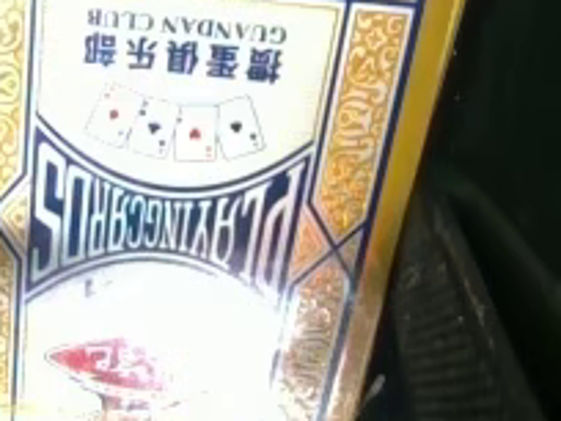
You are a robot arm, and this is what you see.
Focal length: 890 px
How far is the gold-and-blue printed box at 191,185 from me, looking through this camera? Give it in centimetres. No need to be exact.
11 cm
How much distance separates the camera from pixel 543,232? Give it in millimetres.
136 mm
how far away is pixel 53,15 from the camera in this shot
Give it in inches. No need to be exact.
4 in
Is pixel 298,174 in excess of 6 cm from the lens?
yep
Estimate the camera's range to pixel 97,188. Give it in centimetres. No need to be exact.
11 cm
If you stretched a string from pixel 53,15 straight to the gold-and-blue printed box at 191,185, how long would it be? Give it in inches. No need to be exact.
1 in
